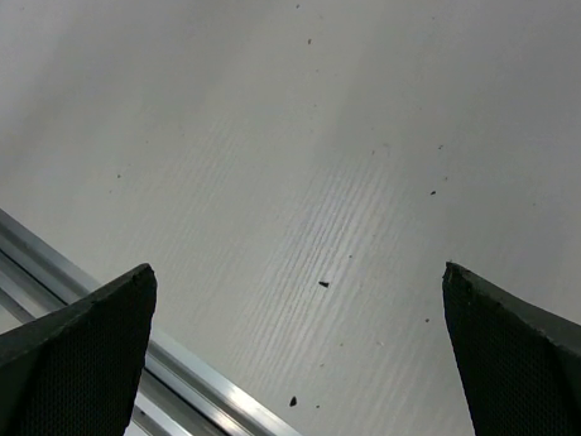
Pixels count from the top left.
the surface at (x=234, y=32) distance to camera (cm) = 32
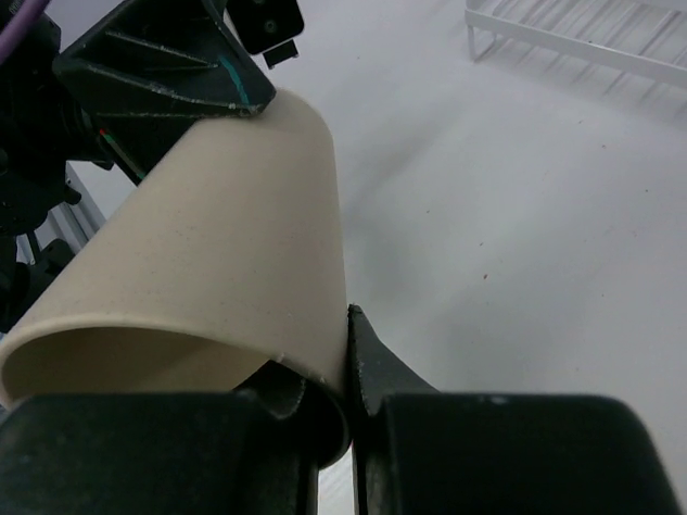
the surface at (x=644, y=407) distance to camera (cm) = 24
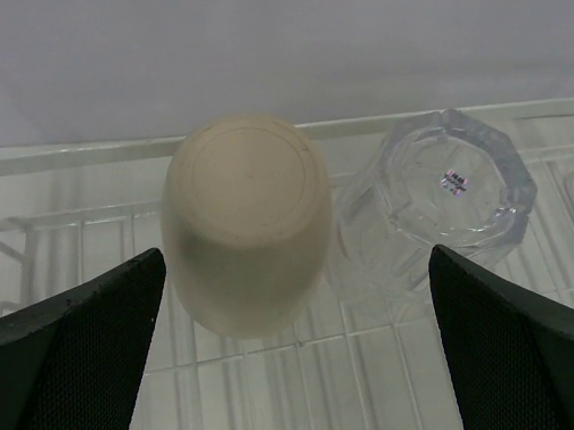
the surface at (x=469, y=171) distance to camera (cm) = 18
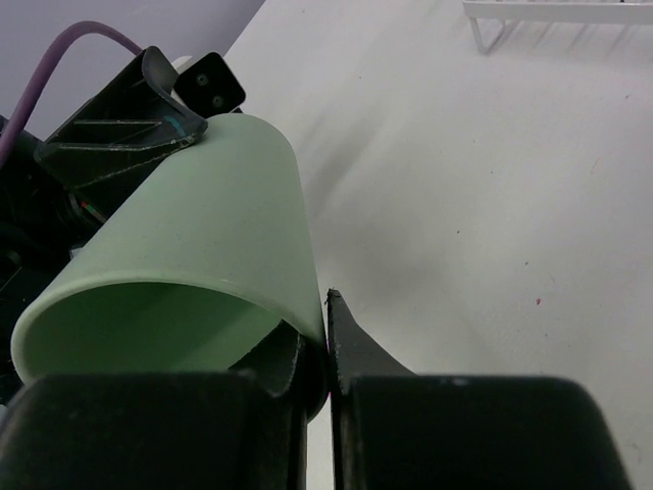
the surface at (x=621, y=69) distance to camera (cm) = 27
